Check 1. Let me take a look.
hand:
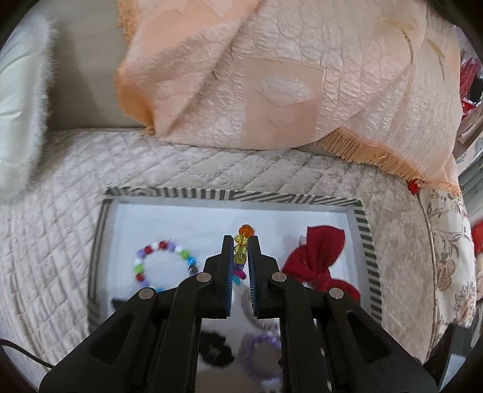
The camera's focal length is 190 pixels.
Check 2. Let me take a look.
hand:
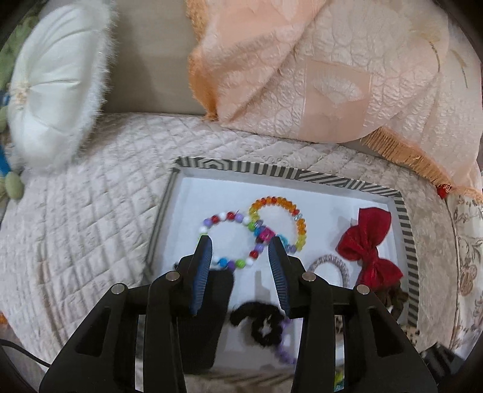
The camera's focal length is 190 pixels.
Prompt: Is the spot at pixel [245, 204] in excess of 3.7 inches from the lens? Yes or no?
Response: yes

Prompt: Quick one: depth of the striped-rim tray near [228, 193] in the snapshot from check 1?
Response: 7.8 inches, roughly.

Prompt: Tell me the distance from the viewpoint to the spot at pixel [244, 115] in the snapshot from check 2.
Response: About 11.0 inches.

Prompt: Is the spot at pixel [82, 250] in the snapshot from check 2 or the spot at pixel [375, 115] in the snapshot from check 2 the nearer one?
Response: The spot at pixel [82, 250] in the snapshot from check 2 is nearer the lens.

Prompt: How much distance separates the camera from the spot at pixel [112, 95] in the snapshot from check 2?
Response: Maybe 11.6 inches.

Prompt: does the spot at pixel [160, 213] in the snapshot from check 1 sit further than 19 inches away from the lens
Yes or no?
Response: no

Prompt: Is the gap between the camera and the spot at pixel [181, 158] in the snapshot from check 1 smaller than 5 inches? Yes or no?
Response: no

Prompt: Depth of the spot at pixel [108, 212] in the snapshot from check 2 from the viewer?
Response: Roughly 8.2 inches from the viewpoint.

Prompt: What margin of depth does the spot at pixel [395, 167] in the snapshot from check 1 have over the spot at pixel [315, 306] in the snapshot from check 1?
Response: 9.2 inches behind.

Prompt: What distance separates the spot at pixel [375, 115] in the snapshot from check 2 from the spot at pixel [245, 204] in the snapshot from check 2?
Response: Estimated: 9.3 inches.

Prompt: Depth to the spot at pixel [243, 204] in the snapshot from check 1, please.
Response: 8.5 inches, roughly.

